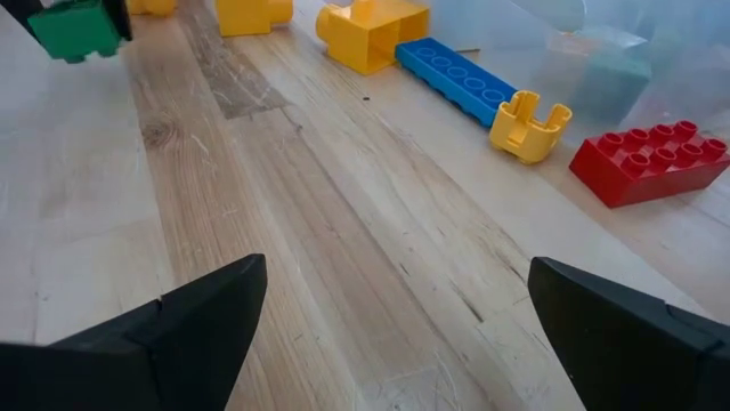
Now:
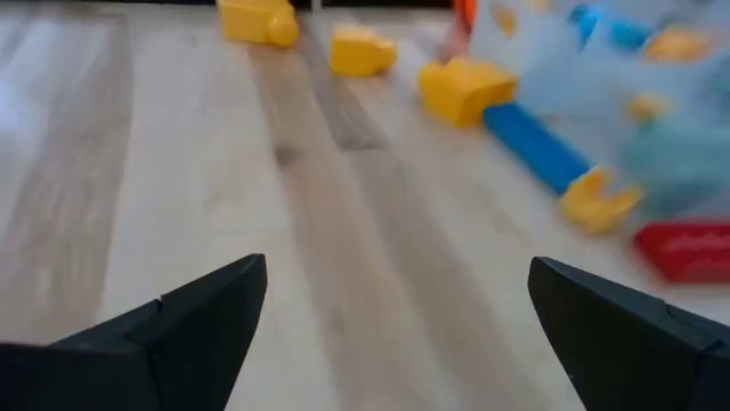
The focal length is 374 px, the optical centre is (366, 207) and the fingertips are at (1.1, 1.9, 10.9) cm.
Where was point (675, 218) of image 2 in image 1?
[614, 130]
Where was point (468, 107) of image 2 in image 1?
[376, 47]
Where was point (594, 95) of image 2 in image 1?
[512, 16]
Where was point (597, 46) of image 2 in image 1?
out of view
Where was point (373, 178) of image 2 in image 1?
[266, 143]
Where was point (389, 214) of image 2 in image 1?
[286, 180]
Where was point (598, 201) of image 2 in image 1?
[527, 127]
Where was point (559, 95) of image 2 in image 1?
[475, 21]
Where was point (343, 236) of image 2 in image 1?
[227, 217]
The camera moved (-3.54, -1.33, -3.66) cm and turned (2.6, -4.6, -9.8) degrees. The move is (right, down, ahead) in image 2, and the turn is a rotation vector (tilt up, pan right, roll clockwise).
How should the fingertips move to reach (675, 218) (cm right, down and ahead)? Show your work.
Same point in image 1: (614, 130)
Lens distortion: small
With the camera's turn undone = (614, 130) rotated by (-2.6, 4.6, 9.8) degrees = (667, 192)
Parallax in y = 192 − 218 = -26 px
Pixels from centre = 192 − 207 = -15 px
Depth = (focal length × move down − pixels from centre × move ahead) / parallax = (374 × (-1.33) − (-15) × (-3.66)) / (-26) = (-497.42 − 54.9) / (-26) = -552.32 / (-26) = 21.2 cm
Right of the camera ≈ 17.8 cm
Down from the camera ≈ 0.6 cm
Offset = (right, down, depth) − fingertips = (17.8, 0.6, 21.2) − (1.1, 1.9, 10.9) = (16.7, -1.3, 10.3) cm
Between the fingers? no
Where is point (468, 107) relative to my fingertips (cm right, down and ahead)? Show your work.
Same point in image 1: (376, 47)
Lens distortion: small
With the camera's turn undone = (376, 47) rotated by (-2.6, 4.6, 9.8) degrees = (431, 72)
Parallax in x = 431 − 468 = -37 px
Pixels from centre = 431 − 366 = 65 px
Depth = (focal length × move right − pixels from centre × move ahead) / parallax = (374 × (-3.54) − 65 × (-3.66)) / (-37) = (-1323.96 − (-237.9)) / (-37) = -1086.06 / (-37) = 29.4 cm
Right of the camera = (x − centre x) × depth / focal length = (468 − 366) × 29.4 / 374 = 8.0 cm
Down from the camera = (y − centre y) × depth / focal length = (107 − 207) × 29.4 / 374 = -7.9 cm
Offset = (right, down, depth) − fingertips = (8.0, -7.9, 29.4) − (1.1, 1.9, 10.9) = (6.9, -9.8, 18.5) cm
Between the fingers? no
